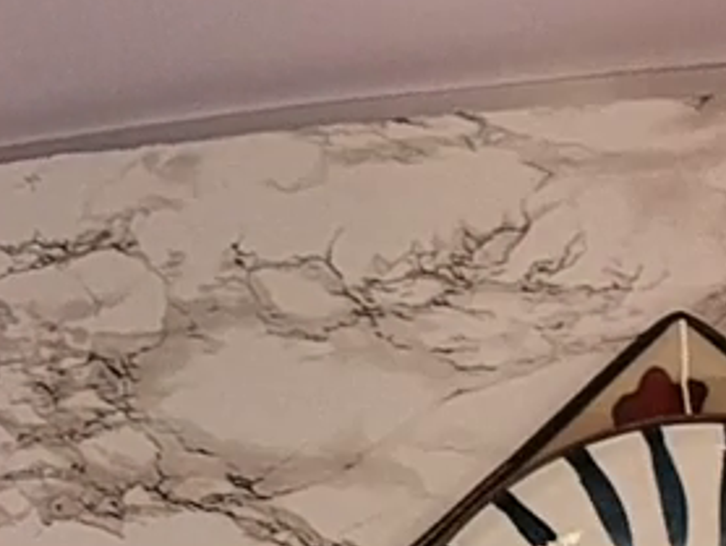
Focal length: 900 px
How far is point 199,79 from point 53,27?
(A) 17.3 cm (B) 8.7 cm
B
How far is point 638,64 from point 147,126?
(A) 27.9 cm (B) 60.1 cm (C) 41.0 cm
A
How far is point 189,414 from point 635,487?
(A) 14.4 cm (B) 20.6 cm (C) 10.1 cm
B
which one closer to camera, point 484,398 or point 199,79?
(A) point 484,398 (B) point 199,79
A
